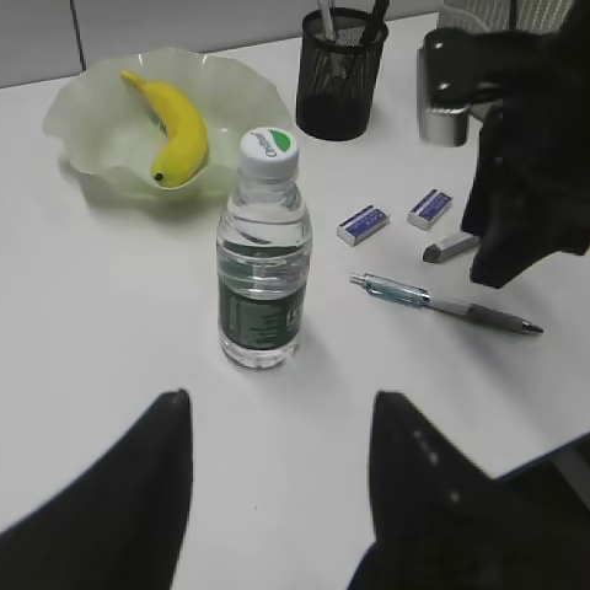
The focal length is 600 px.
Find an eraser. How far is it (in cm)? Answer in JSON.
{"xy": [366, 221], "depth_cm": 51.7}
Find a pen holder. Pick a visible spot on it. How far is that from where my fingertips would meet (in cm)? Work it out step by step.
Where the fingertips would meet: at (280, 451), depth ~ 12.0 cm
Pen holder: at (338, 70), depth ~ 56.3 cm
Forward = object depth - fingertip depth = 56.3 - 12.0 = 44.3 cm
Right of the fingertips ~ 6.4 cm
Down from the fingertips ~ -22.3 cm
Straight-line distance = sqrt(forward**2 + right**2 + down**2) = sqrt(44.3**2 + 6.4**2 + (-22.3)**2) = 50.0 cm
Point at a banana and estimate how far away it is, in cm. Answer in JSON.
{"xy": [183, 154], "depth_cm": 51.3}
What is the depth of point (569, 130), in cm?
30.6
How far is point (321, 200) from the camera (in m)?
0.551
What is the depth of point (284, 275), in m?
0.354
